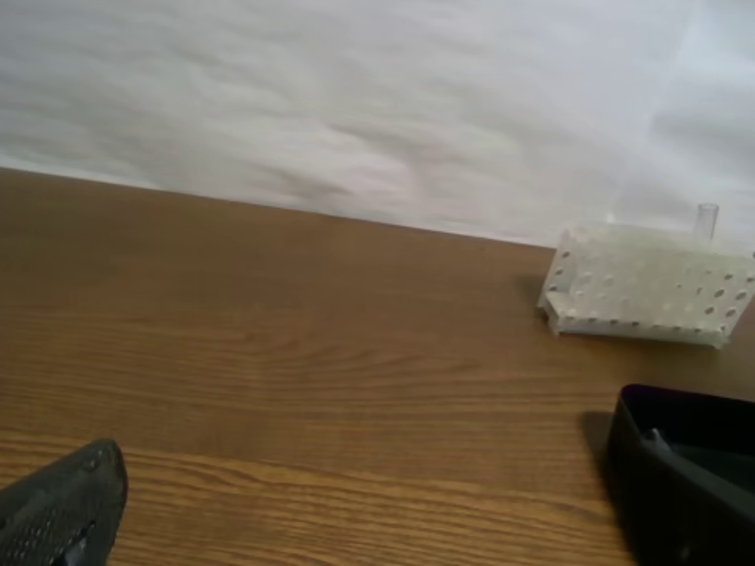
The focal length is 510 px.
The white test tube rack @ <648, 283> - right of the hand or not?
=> Yes.
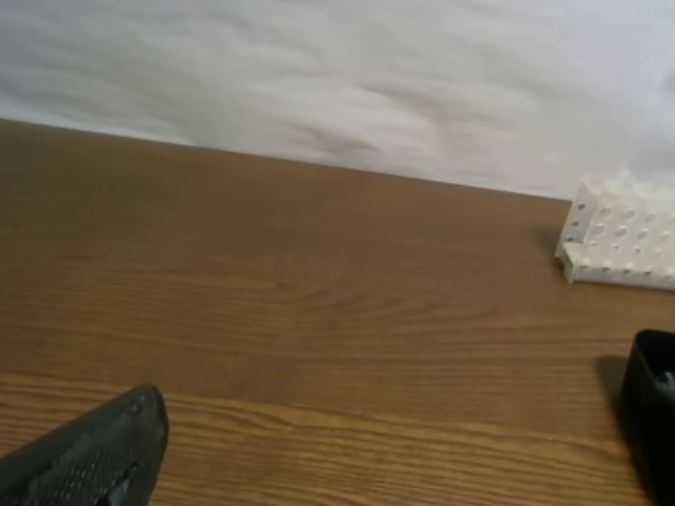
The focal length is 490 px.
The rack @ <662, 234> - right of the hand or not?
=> Yes.
